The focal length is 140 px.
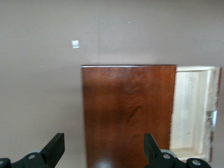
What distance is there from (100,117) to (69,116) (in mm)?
270

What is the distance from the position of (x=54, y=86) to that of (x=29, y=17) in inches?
11.03

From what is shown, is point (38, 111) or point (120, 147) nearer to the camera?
point (120, 147)

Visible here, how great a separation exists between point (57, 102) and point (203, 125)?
1.851 feet

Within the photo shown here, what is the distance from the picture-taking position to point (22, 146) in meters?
0.612

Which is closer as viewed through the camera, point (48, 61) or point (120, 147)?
point (120, 147)

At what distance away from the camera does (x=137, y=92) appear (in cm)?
37.0

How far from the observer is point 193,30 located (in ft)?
1.799

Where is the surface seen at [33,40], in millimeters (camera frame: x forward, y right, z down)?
(530, -312, -178)

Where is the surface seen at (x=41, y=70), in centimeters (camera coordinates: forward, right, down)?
(55.3, -29.5, -6.0)

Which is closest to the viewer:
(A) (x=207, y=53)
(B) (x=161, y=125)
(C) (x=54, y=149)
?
(C) (x=54, y=149)

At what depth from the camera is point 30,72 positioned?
0.552 metres

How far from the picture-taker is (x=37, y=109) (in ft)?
1.914

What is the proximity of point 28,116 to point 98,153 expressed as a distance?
1.252ft

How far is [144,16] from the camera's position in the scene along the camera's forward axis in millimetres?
531

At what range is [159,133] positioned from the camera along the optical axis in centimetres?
39.7

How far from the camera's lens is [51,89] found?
570 mm

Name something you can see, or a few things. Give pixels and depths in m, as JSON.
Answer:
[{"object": "drawer", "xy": [191, 108], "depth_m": 0.489}, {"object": "dark wooden box", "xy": [129, 112], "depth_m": 0.380}]
